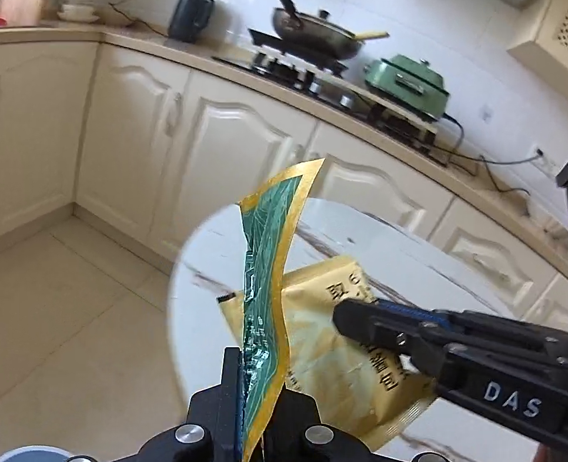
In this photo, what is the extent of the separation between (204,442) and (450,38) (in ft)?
5.27

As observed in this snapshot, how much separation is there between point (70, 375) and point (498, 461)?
1.00 meters

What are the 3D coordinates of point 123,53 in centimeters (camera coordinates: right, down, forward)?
(-51.5, -60.7, 106.0)

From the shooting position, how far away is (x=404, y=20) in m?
1.29

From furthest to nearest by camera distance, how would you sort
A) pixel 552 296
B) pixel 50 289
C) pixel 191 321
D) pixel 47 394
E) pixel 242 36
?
pixel 242 36, pixel 50 289, pixel 552 296, pixel 47 394, pixel 191 321

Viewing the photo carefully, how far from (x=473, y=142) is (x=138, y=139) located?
4.204 ft

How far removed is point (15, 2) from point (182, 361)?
1369mm

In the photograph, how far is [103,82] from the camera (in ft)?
3.67

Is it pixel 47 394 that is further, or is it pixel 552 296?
pixel 552 296

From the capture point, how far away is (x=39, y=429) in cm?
67.3

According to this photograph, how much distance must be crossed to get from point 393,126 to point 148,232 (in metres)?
0.94

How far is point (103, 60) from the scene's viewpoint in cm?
108.9

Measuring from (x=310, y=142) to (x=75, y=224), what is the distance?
3.412 feet

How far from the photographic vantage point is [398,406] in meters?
0.17

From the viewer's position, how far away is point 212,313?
29.4 centimetres

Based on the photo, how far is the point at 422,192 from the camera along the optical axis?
37.45 inches

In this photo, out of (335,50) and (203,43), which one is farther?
(203,43)

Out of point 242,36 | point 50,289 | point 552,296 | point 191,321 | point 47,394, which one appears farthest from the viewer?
point 242,36

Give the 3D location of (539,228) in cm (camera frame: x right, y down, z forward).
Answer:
(94.1, -3.6, 114.0)

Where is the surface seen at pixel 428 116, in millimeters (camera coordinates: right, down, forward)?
(416, -335, 985)

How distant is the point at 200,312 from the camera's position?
290 mm

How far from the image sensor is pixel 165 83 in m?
1.06

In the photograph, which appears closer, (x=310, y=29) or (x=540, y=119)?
(x=310, y=29)
